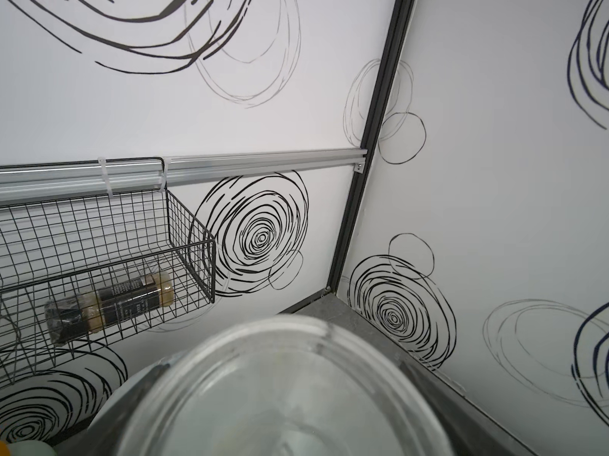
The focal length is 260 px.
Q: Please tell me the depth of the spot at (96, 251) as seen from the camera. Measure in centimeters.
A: 32.6 cm
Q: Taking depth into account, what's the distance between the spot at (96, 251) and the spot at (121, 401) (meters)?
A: 0.352 m
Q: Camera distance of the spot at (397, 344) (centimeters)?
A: 76.7 cm
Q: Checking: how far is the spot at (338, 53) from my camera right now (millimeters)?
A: 522 mm
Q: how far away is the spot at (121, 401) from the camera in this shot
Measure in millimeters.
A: 66 mm
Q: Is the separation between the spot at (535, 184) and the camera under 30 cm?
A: no
